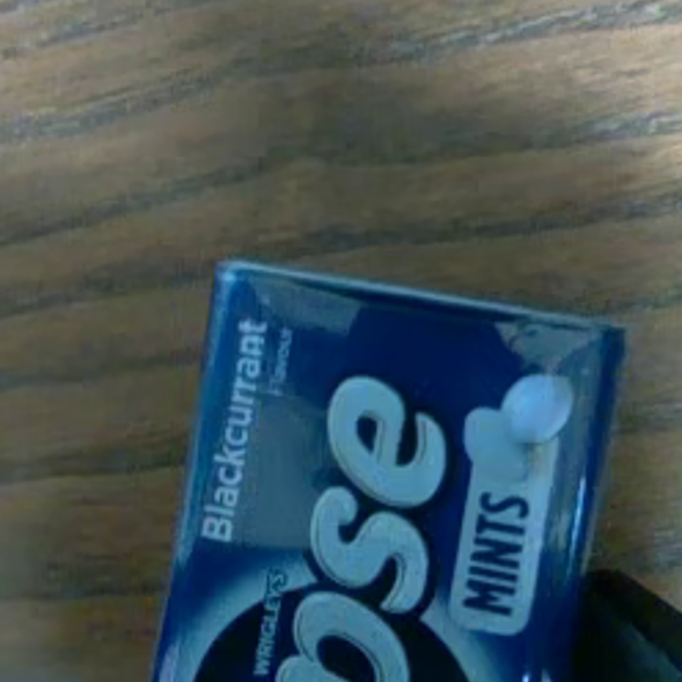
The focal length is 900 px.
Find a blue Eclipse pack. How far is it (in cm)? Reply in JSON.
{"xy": [402, 405], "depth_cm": 7.9}
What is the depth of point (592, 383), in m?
0.08
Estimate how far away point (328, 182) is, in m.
0.10
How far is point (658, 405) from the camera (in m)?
0.10
